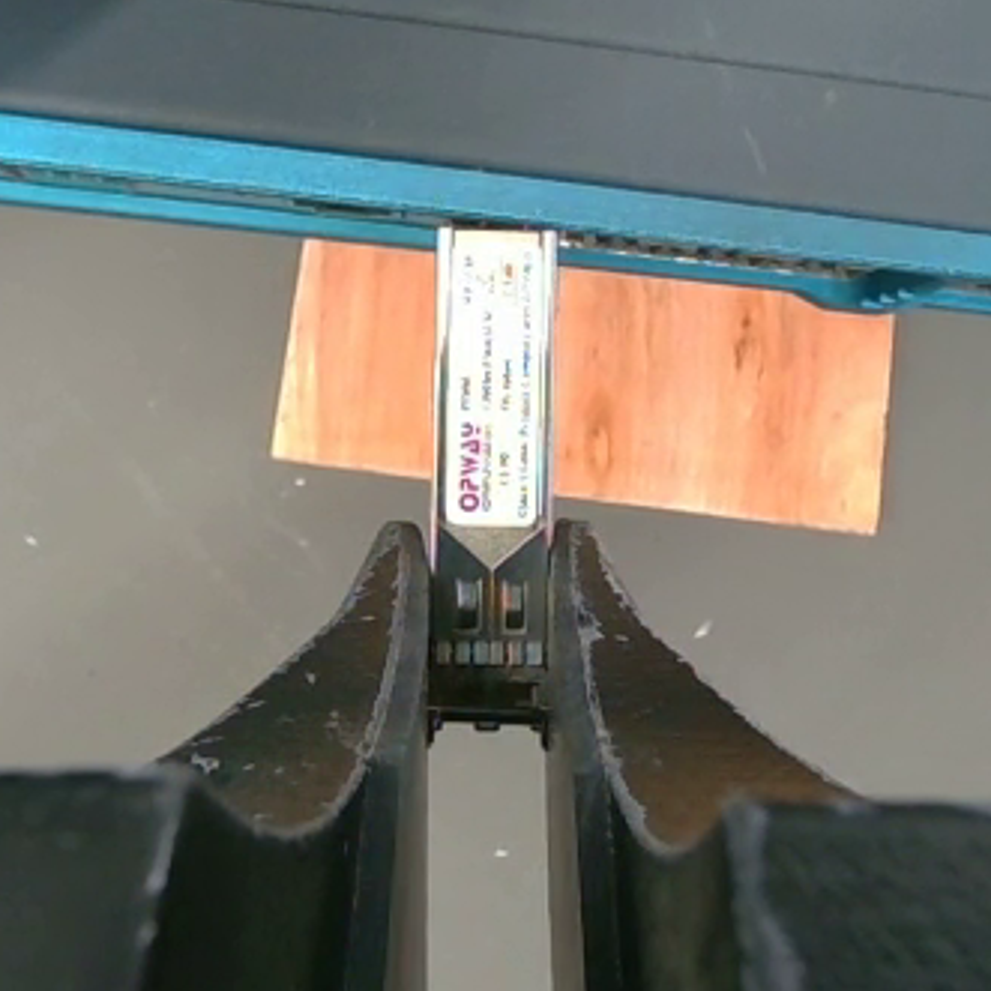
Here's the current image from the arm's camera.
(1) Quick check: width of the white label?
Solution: 11 millimetres.
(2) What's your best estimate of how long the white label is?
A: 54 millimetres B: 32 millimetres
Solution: B
